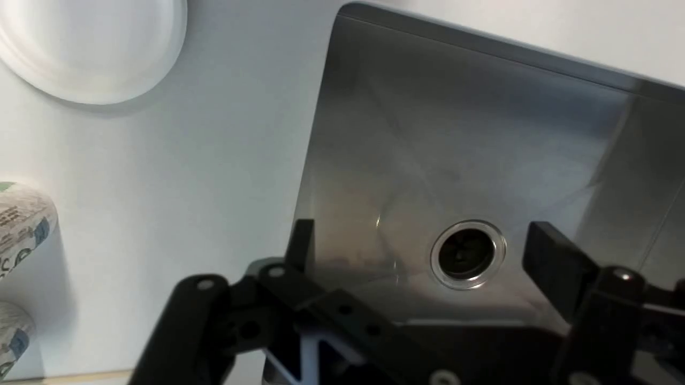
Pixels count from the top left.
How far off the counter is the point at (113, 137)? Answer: approximately 0.0 inches
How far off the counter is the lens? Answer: approximately 13.6 inches
